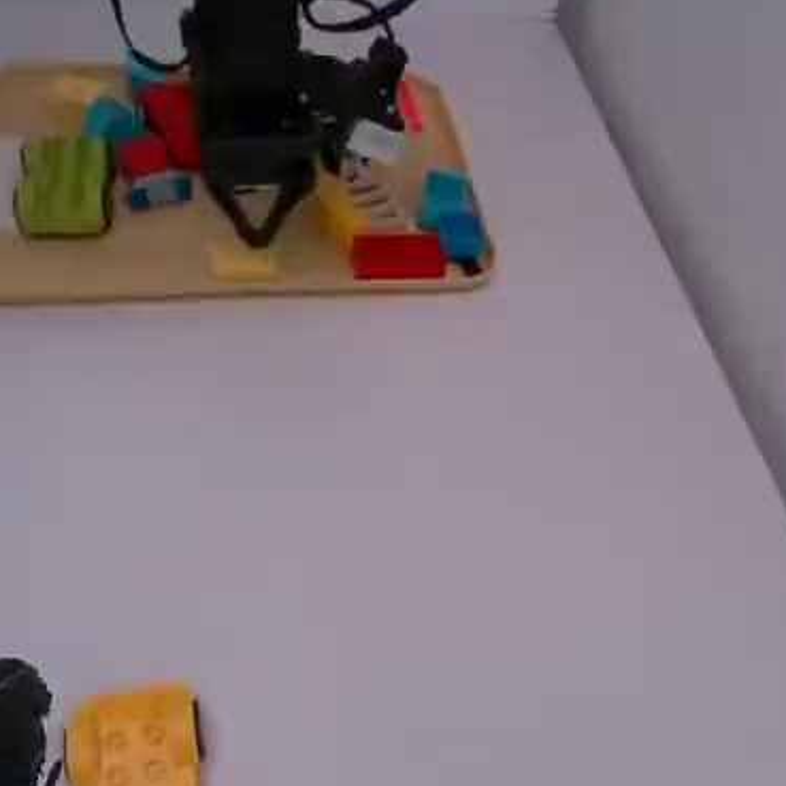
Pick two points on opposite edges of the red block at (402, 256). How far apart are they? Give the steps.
True span ≈ 6.7 cm
Opposite edges: (352, 256), (444, 256)
Span in pixels = 444 − 352 = 92 px
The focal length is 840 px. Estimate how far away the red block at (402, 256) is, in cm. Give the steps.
Distance from the camera = focal length × true span / span in pixels = 840 × 6.7 / 92 = 61.2 cm
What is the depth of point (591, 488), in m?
0.538
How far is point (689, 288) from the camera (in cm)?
70.0
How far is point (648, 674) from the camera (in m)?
0.467
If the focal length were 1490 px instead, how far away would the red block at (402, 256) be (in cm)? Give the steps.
Distance from the camera = focal length × true span / span in pixels = 1490 × 6.7 / 92 = 108.5 cm
